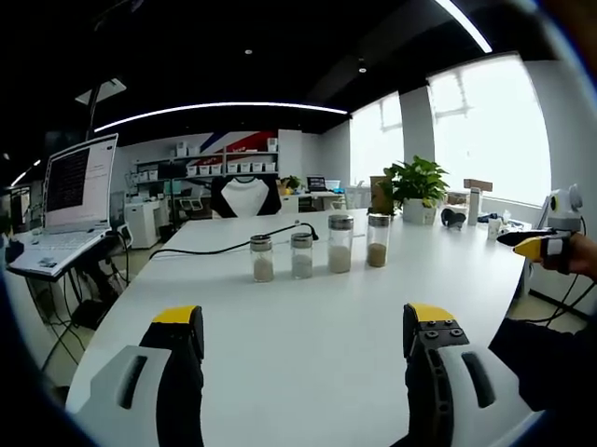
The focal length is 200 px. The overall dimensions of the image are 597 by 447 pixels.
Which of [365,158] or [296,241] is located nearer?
[296,241]

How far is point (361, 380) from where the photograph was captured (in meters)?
0.149

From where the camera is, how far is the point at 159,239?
288.4cm

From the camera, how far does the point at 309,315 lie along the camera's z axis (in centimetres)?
27.6

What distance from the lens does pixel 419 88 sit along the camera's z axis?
2075mm

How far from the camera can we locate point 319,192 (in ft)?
11.194

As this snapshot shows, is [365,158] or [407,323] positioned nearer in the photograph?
[407,323]

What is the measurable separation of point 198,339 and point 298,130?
18.339 feet

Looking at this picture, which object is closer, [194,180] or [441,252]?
[441,252]

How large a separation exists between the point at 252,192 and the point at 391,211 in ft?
2.954

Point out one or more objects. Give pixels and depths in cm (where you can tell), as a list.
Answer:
- white table [308, 372]: 16.6 cm
- black cable [222, 250]
- potted plant [417, 186]: 88.7 cm
- open laptop [70, 201]

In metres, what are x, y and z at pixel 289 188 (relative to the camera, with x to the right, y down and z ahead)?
(-0.253, -0.543, 3.188)

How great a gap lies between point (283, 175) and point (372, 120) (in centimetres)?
266.6

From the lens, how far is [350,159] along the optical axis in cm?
423.1

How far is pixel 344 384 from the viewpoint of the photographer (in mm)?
147

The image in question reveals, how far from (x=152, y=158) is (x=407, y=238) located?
576.3cm

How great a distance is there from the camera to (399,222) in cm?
96.9

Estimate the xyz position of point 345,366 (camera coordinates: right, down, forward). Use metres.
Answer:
(0.045, 0.162, 0.172)
